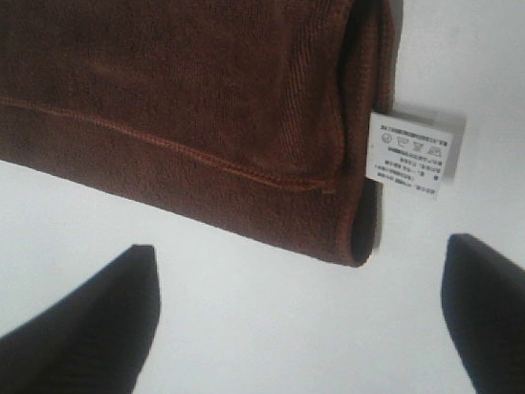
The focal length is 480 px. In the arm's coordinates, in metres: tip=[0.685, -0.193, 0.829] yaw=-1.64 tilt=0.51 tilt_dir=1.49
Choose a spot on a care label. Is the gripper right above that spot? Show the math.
Care label: at (414, 147)
Spot straight below the gripper: (384, 175)
Error right in the image ≈ 0.010 m
Error up in the image ≈ 0.014 m
Image right, in the arm's axes = (cos(yaw), sin(yaw)) = (cos(-1.64), sin(-1.64)) = (-0.069, -0.998)
Image up, in the arm's axes = (-sin(yaw), cos(yaw)) = (0.998, -0.069)
Move = error right × image right + error up × image up = 0.010 × (-0.069, -0.998) + 0.014 × (0.998, -0.069) = (0.013, -0.011) m
New position = tip + move = (0.685, -0.193) + (0.013, -0.011) = (0.698, -0.204) m
Length of the move = √(0.013² + (-0.011)²) = 0.017 m
Lined up (within 0.02 m)? 0.017 < 0.02, so yes
